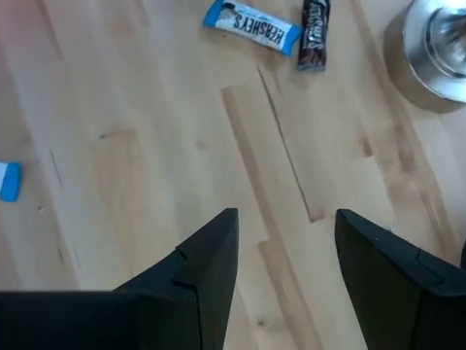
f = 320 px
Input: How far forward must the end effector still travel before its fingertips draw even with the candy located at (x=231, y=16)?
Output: approx. 0.242 meters
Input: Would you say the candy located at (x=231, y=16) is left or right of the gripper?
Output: left
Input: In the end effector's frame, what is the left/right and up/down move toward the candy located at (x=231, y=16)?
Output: left 0.043 meters, up 0.090 meters
